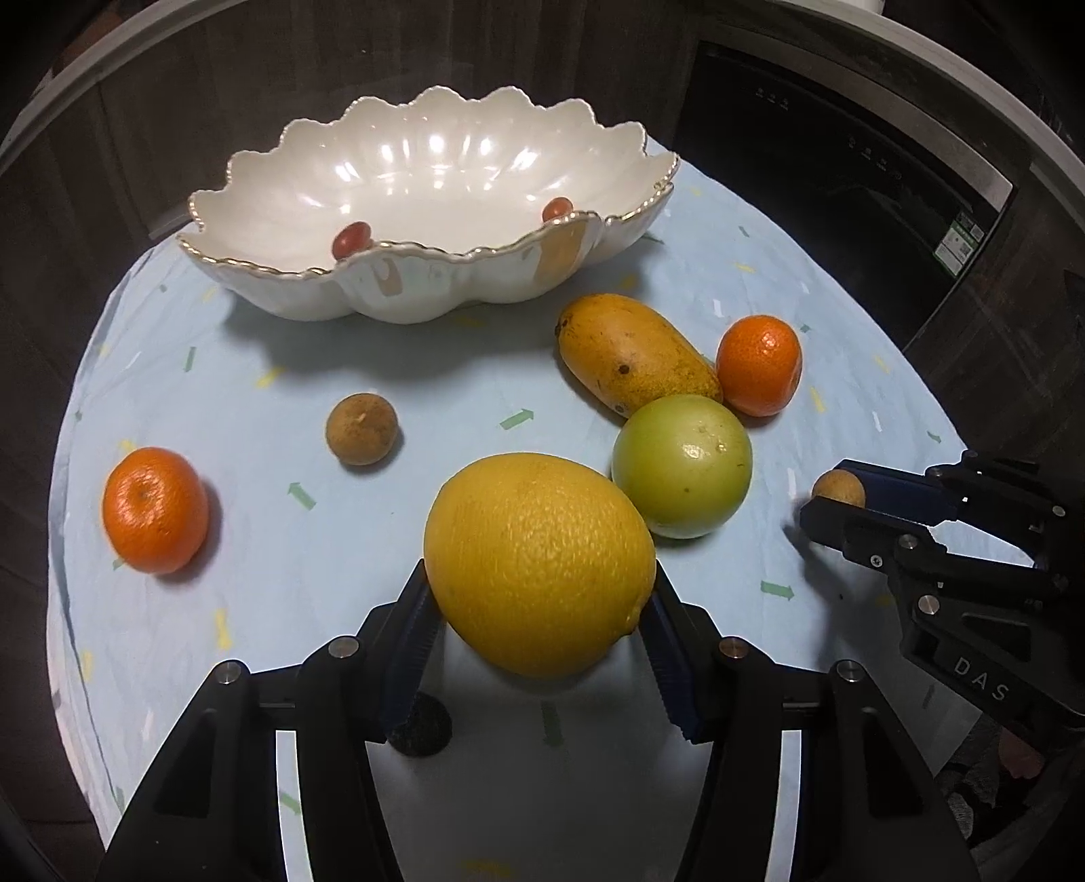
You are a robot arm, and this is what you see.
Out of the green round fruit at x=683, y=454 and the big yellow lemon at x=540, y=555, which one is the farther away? green round fruit
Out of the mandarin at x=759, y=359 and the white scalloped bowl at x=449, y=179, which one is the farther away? white scalloped bowl
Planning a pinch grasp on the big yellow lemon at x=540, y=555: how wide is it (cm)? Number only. 5.0
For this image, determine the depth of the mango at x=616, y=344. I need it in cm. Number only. 14.8
